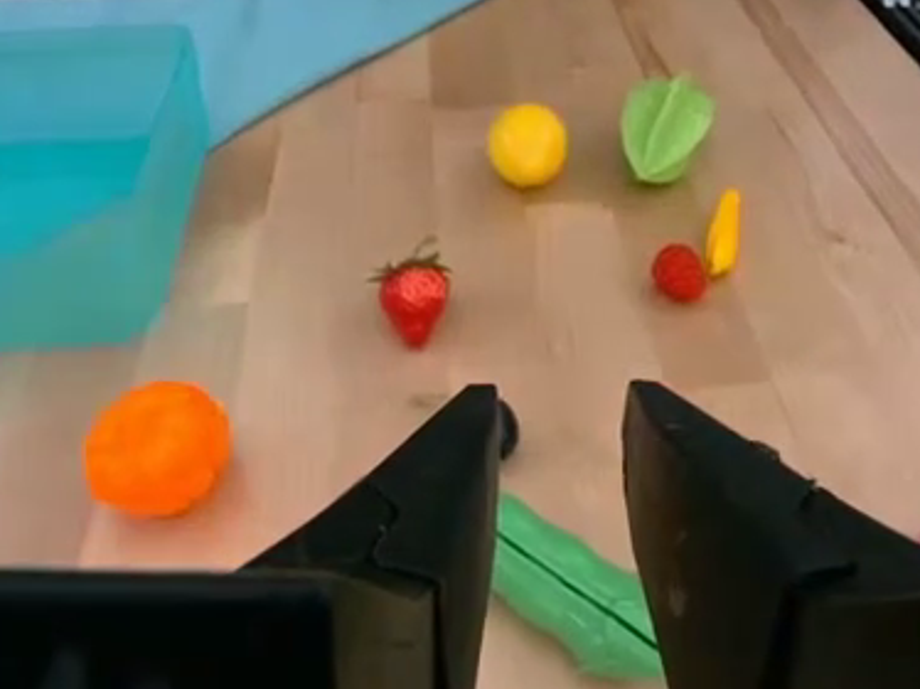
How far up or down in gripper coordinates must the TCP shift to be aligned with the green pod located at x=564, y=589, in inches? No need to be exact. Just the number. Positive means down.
5

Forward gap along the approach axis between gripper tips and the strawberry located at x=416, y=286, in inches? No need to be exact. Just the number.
9

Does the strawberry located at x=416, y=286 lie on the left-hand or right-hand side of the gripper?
left

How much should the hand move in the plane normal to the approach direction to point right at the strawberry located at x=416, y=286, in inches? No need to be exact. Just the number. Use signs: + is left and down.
2, 3

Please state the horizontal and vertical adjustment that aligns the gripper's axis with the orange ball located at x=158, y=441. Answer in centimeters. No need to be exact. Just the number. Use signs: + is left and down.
13, 9

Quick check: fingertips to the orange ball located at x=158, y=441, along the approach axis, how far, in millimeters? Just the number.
149

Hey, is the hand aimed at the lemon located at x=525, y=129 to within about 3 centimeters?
Yep.

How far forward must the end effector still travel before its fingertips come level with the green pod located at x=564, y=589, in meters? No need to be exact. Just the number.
0.11

